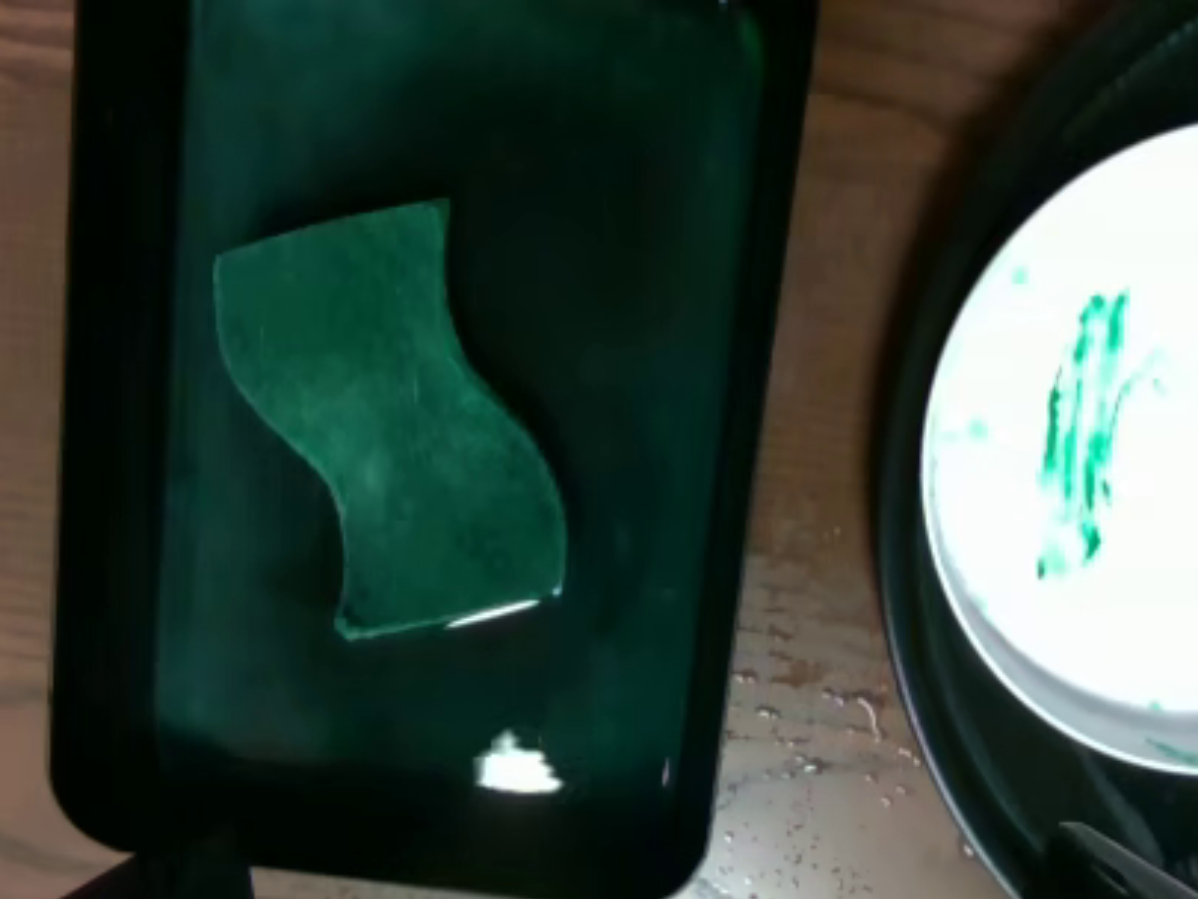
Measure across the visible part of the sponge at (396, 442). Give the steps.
True span: about 11.7 cm
Opposite edges: (313, 224), (466, 622)
Apparent span = sqrt((466 - 313)^2 + (622 - 224)^2) = 426 px
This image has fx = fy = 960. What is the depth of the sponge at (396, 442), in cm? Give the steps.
Distance from the camera = focal length * true span / apparent span = 960 * 11.7 / 426 = 26.4 cm
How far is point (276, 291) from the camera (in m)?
0.262
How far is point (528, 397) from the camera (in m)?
0.294
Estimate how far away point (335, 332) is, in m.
0.264
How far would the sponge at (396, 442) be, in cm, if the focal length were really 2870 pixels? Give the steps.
Distance from the camera = focal length * true span / apparent span = 2870 * 11.7 / 426 = 78.8 cm
